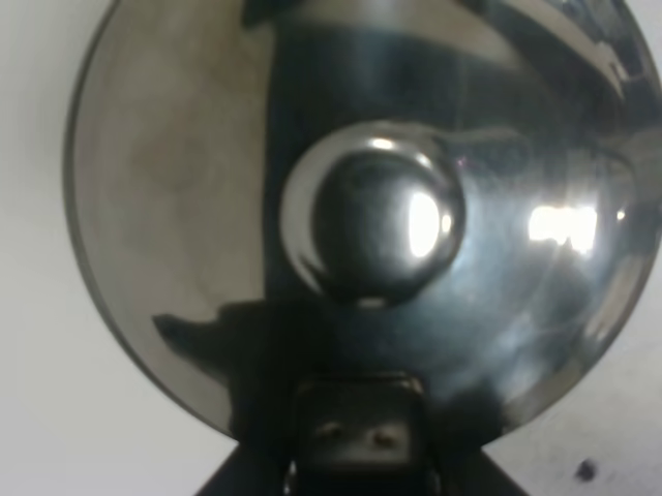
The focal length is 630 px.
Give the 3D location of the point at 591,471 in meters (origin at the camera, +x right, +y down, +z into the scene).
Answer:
(0.120, 0.104, 0.300)

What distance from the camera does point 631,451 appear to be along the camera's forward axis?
0.292m

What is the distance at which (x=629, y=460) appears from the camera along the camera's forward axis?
0.294m

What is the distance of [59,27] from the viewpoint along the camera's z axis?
30.8 centimetres

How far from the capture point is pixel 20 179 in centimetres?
33.8

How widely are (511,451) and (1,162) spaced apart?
303 mm

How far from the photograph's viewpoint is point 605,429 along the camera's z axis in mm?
293

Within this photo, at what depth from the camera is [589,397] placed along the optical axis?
290mm

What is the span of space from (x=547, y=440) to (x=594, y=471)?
0.026m

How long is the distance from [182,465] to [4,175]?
18.8cm

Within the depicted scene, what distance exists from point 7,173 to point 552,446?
31.2 cm

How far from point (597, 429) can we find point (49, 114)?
309 mm

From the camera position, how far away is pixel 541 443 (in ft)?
0.992

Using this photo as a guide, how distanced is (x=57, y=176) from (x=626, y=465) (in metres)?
0.315

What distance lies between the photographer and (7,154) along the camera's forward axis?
33.6 cm

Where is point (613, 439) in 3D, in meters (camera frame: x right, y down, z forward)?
(0.128, 0.087, 0.293)

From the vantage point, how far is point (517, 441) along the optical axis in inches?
12.01

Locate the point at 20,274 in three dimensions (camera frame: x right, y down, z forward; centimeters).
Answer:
(-17.8, 1.2, 35.5)
